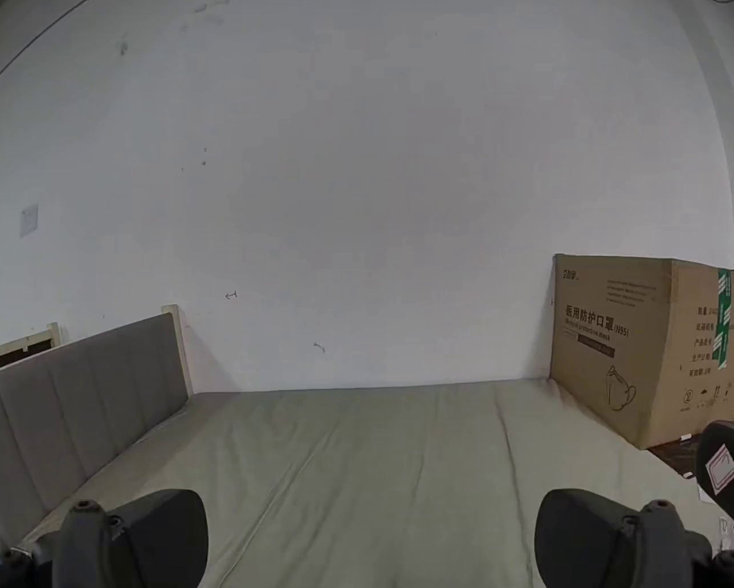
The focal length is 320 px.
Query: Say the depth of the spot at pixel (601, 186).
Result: Around 108.7 centimetres.
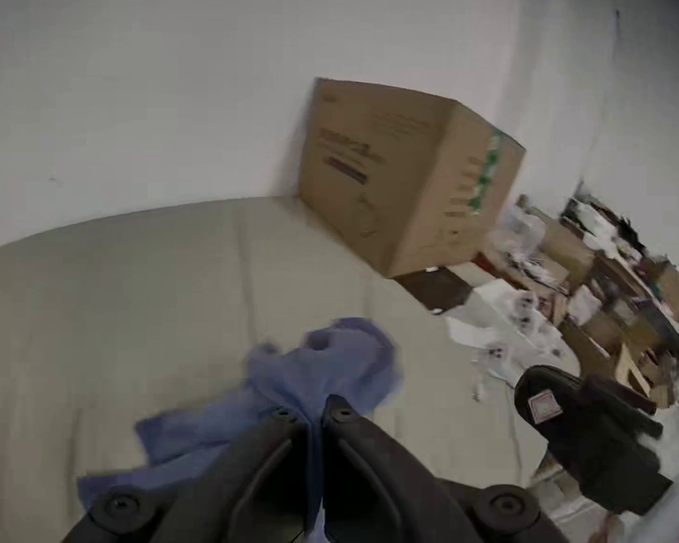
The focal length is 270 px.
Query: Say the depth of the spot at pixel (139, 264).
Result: Around 53.4 centimetres.
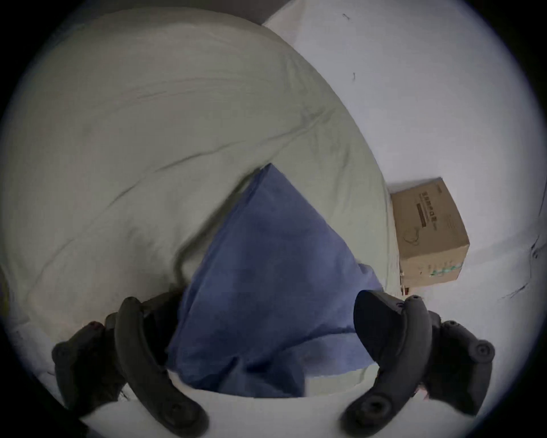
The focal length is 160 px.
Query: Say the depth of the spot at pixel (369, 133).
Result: Around 83.4 centimetres.
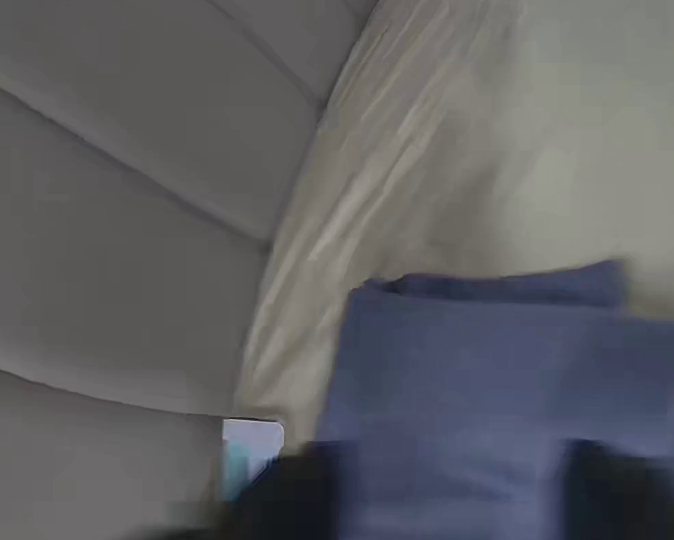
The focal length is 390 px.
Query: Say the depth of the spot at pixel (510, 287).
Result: Around 18.1 centimetres.
